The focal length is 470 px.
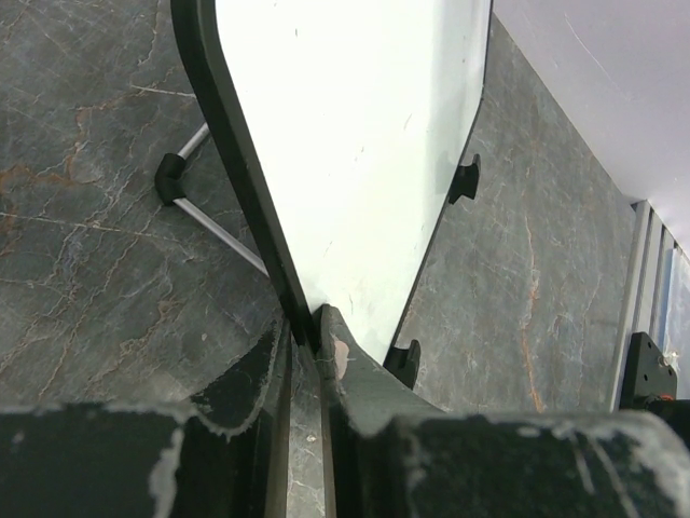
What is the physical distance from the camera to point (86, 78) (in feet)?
0.689

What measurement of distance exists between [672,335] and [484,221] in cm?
31.5

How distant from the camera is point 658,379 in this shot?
0.464 m

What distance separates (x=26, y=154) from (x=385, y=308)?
0.168 meters

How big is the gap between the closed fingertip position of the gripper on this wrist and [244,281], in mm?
92

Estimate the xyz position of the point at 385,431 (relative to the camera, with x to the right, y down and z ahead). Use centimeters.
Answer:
(0.3, 1.2, 3.3)

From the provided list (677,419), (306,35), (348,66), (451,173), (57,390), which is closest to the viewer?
(306,35)

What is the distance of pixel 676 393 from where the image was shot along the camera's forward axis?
1.578 ft

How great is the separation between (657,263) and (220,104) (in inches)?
24.38

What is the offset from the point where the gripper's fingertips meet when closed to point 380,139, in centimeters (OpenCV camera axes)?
(2.5, -6.0, 1.1)

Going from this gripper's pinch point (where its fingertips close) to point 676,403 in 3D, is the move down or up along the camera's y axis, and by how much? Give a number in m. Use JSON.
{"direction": "down", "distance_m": 0.100}

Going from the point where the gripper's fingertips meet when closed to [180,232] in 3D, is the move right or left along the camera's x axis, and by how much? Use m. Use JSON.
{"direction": "left", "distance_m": 0.066}

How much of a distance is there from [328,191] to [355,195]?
2.1 cm

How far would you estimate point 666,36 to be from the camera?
0.480 metres

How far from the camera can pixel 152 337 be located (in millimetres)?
197

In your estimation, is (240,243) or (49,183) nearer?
(49,183)

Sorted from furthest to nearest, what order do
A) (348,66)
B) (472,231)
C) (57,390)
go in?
(472,231), (57,390), (348,66)

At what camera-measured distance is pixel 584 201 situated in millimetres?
498

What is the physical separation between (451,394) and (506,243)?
145 millimetres

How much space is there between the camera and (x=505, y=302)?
1.187 ft

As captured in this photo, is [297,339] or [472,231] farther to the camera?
[472,231]

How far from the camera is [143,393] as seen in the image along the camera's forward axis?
0.619 ft

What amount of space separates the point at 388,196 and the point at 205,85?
113mm

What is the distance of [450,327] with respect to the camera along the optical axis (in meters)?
0.316

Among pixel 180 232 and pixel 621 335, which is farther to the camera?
pixel 621 335

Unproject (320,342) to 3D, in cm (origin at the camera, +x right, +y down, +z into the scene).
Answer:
(-0.6, 2.0, 11.0)

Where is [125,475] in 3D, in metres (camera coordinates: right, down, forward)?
(-0.014, 0.014, 0.030)
